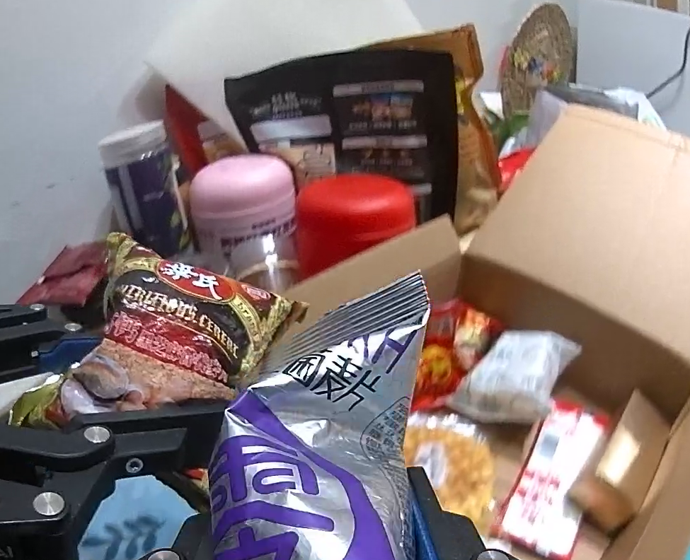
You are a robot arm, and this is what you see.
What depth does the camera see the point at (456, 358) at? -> around 354mm
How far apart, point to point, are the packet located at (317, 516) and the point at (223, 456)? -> around 26mm
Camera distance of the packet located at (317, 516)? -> around 66mm
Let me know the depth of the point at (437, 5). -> around 626mm
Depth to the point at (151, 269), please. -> around 132mm
